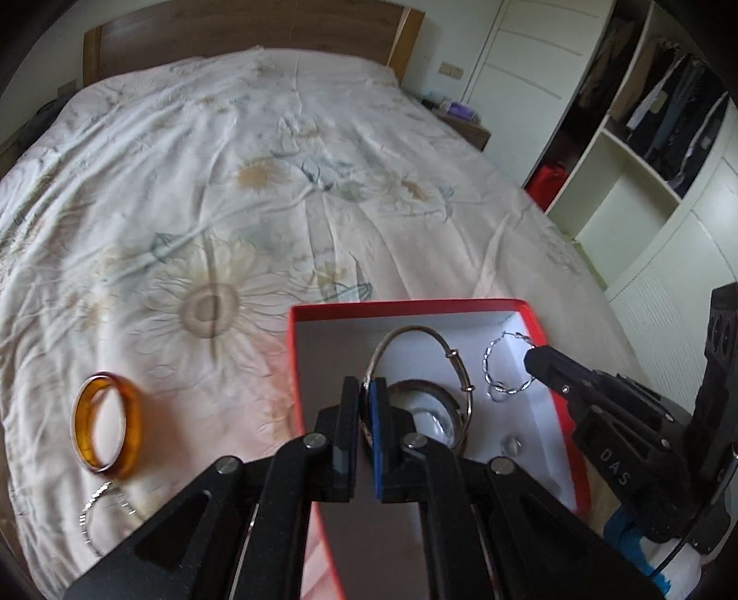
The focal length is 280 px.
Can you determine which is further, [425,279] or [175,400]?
[425,279]

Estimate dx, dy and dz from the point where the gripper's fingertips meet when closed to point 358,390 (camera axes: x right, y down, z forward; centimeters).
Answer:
(-0.3, -0.2, -1.9)

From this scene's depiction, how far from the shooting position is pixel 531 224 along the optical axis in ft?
1.274

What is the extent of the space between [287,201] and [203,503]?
0.937 ft

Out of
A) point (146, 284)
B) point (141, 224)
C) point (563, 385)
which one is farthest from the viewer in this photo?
point (141, 224)

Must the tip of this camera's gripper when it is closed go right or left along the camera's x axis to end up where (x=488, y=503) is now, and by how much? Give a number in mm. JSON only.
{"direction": "right", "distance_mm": 34}

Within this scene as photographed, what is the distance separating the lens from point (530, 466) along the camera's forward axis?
0.589ft

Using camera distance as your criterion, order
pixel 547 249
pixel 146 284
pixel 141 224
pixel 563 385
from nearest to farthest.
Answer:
1. pixel 563 385
2. pixel 146 284
3. pixel 141 224
4. pixel 547 249

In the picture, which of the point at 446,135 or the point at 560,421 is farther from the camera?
the point at 446,135

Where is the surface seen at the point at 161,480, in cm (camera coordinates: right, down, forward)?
(-12.5, 10.4, 11.6)

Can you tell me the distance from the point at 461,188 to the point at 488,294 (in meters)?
0.226

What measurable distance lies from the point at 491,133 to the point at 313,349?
5.721ft

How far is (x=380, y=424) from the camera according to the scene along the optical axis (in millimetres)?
89

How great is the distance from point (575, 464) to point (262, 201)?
15.35 inches

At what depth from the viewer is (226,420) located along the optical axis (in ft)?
0.502

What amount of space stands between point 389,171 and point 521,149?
50.23 inches

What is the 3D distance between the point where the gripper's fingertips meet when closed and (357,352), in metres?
0.062

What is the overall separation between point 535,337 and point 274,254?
240 mm

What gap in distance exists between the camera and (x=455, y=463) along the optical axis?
0.068 metres

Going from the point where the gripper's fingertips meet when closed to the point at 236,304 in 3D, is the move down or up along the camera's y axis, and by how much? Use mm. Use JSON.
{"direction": "up", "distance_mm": 39}

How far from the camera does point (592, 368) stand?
237 mm

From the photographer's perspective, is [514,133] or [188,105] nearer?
[188,105]

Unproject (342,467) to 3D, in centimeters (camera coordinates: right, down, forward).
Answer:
(-0.6, 4.5, 7.3)

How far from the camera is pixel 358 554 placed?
0.401 feet

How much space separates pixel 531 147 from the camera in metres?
1.085

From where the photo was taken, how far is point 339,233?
26.5 centimetres

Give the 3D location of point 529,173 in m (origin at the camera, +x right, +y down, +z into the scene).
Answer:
(0.841, -0.701, 1.149)
